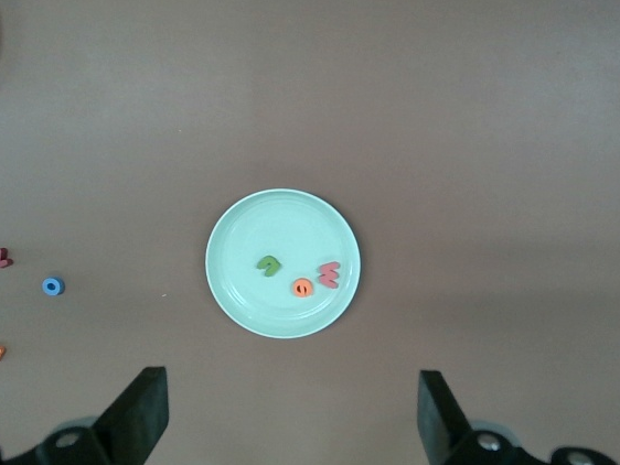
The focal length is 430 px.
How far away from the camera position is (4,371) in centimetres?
62.9

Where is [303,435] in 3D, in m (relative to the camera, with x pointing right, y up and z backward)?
(-0.008, -0.294, -0.621)

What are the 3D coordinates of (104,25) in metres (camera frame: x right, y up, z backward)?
(-0.254, 0.256, -0.527)

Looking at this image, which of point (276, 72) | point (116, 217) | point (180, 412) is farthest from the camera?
point (180, 412)

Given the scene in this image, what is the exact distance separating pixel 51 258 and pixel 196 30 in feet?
1.189

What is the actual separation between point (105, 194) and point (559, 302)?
2.040ft

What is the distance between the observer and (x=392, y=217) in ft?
1.810

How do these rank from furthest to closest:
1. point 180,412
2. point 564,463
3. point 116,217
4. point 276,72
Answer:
point 180,412 → point 116,217 → point 276,72 → point 564,463

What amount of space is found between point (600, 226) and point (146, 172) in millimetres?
595

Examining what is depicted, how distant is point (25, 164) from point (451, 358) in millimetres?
627

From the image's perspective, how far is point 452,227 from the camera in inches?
21.62

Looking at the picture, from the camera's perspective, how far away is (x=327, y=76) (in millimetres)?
522

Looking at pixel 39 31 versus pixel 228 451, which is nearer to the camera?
pixel 39 31

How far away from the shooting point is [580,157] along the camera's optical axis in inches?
20.54

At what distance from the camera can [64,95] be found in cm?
54.7

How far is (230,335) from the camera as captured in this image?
23.54 inches

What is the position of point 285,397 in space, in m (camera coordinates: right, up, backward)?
(-0.035, -0.234, -0.611)

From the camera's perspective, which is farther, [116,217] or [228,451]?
[228,451]

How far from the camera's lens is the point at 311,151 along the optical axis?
54.2 centimetres

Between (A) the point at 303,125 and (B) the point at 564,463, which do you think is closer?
(B) the point at 564,463

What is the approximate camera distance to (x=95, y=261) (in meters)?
0.589

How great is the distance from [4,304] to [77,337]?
0.360 feet

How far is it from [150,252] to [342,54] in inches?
14.15
